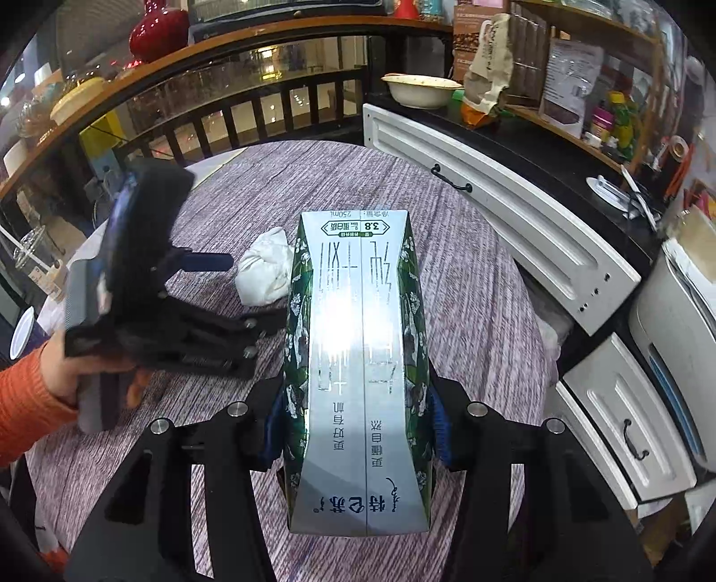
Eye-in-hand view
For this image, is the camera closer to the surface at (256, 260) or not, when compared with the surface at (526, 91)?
yes
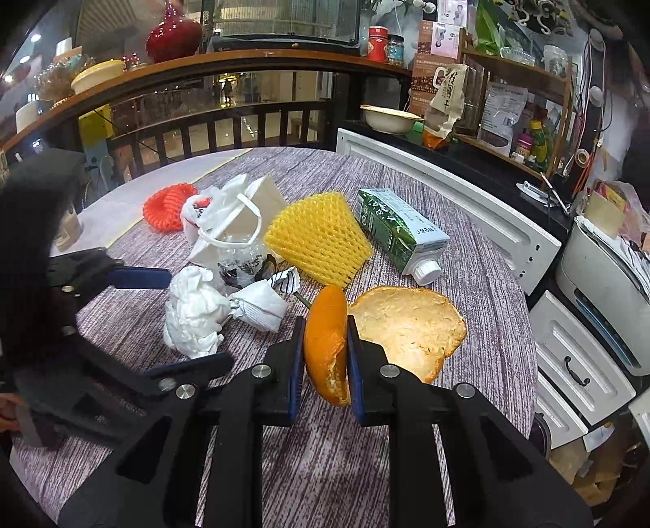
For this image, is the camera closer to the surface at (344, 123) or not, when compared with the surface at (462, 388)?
no
